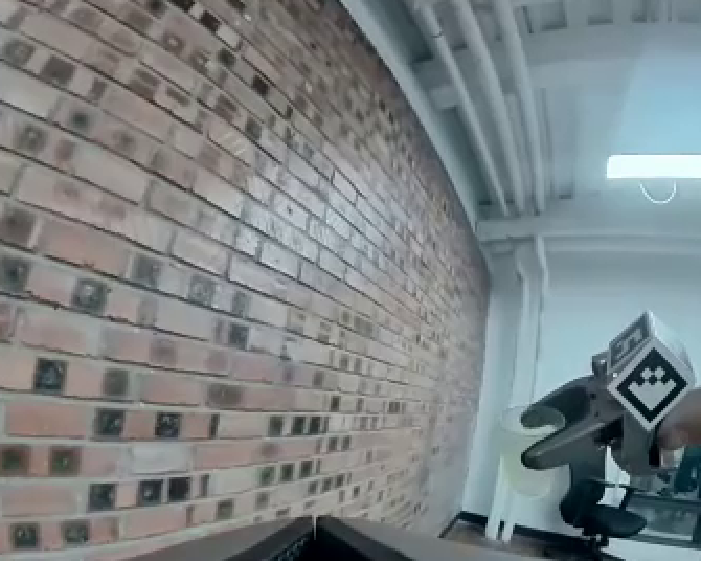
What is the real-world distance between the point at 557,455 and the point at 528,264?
2.619 meters

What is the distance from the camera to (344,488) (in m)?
0.842

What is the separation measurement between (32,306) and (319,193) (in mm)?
667

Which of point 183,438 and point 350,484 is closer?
point 183,438

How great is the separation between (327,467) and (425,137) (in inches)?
60.81

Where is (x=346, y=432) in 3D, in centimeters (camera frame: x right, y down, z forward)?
(-0.7, 45.0, 86.5)

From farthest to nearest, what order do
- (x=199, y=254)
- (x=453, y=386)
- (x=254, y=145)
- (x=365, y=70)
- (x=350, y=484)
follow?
(x=453, y=386)
(x=365, y=70)
(x=350, y=484)
(x=254, y=145)
(x=199, y=254)

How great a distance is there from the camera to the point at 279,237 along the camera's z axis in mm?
693

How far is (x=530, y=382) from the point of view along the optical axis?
2337 millimetres

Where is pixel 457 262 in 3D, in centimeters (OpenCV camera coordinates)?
(66.4, -12.3, 197.4)

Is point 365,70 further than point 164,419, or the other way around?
point 365,70

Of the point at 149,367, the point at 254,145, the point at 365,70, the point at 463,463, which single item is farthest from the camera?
the point at 463,463

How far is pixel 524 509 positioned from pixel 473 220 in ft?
7.928

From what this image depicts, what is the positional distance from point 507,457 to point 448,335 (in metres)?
1.543

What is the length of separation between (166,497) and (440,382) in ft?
4.986

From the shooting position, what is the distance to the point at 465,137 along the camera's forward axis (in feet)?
7.301

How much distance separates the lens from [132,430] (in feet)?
1.247

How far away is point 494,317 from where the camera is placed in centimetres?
295.9

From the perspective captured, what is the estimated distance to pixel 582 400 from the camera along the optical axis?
317mm

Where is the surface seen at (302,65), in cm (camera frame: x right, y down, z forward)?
(-11.6, -58.3, 80.1)

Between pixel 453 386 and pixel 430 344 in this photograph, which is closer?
pixel 430 344

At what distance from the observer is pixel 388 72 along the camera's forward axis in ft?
4.166

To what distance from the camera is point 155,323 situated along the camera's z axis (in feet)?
1.448
